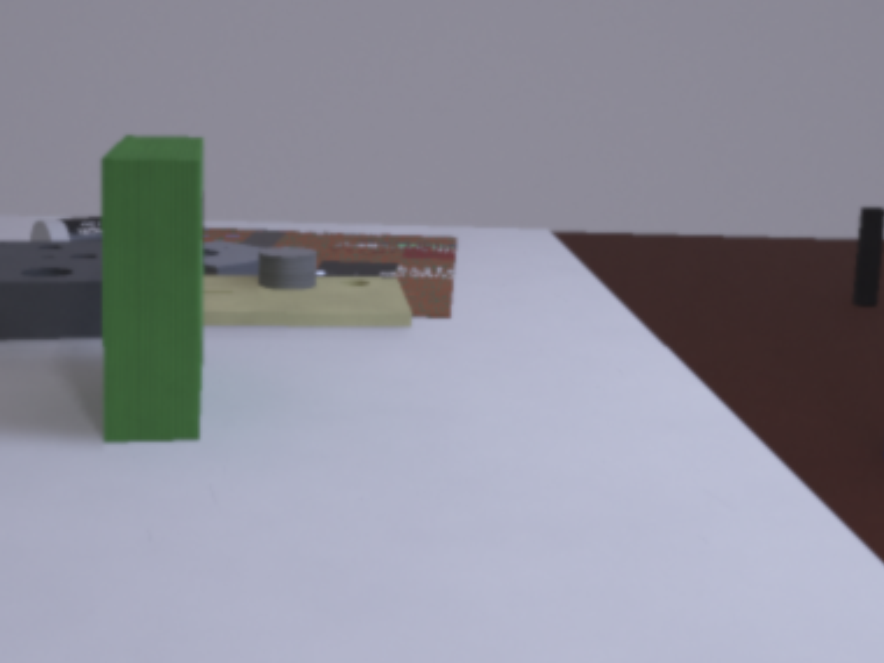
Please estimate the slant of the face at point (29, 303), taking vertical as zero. Approximately 0°
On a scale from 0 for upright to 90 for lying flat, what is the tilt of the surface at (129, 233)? Approximately 0°
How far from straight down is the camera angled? Approximately 77°
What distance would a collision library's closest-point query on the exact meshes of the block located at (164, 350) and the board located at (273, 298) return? Approximately 8.6 cm
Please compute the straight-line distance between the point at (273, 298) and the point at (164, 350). Approximately 28.2 cm
